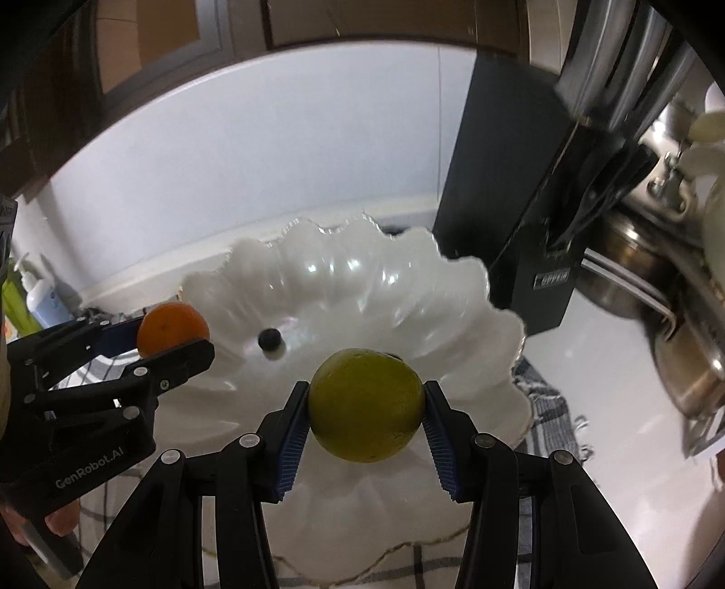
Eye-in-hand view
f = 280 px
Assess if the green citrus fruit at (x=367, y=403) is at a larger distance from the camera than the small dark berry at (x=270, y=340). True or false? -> false
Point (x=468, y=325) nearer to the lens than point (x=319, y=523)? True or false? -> false
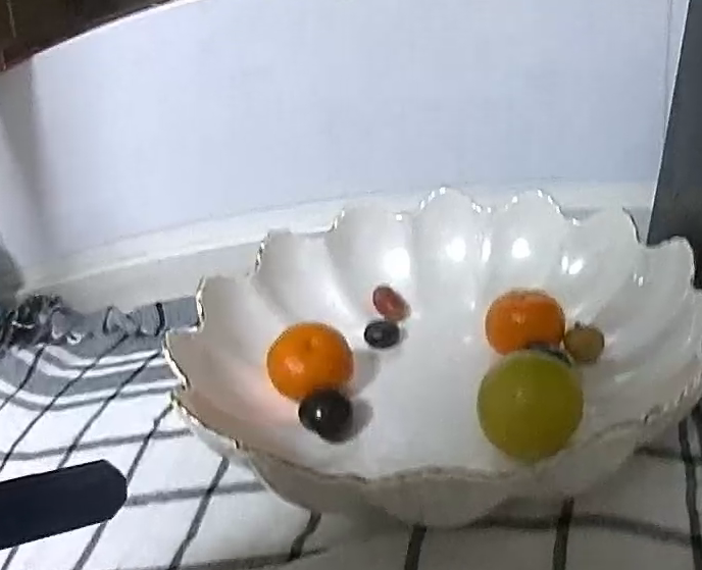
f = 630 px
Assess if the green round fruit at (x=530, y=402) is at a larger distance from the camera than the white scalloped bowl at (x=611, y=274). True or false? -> false
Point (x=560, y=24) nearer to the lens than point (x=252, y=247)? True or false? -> true
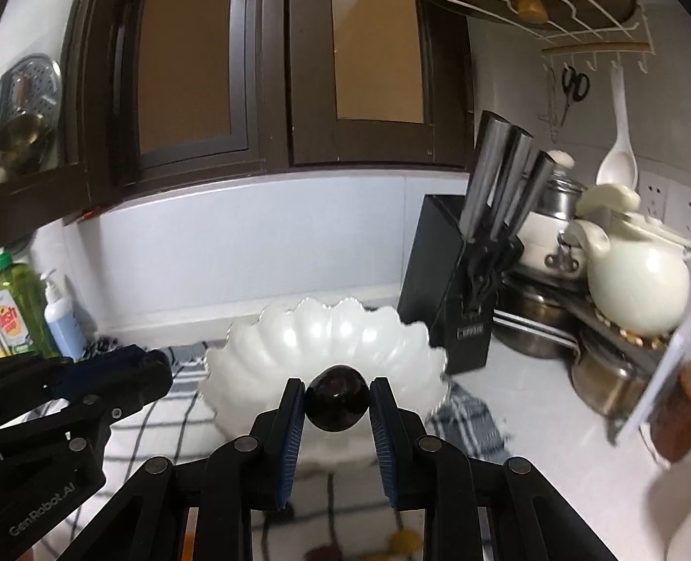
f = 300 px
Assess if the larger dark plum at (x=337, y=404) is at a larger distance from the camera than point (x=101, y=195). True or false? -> false
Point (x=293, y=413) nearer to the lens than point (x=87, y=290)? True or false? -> true
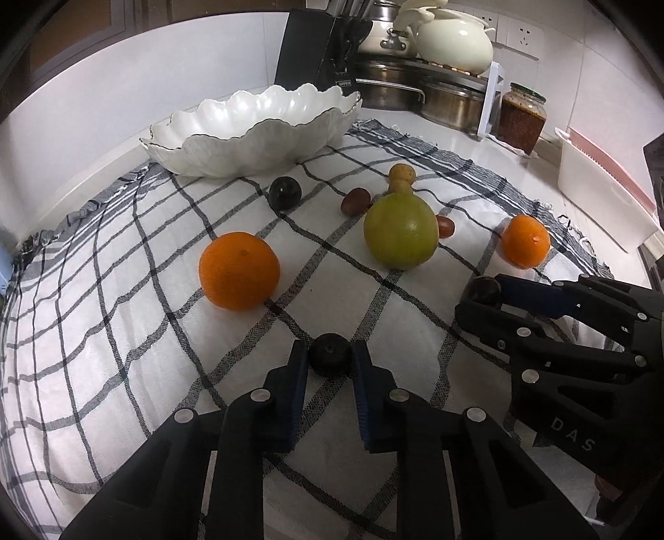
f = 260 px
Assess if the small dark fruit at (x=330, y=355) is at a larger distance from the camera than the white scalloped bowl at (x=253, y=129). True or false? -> false
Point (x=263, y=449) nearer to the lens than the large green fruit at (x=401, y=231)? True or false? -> true
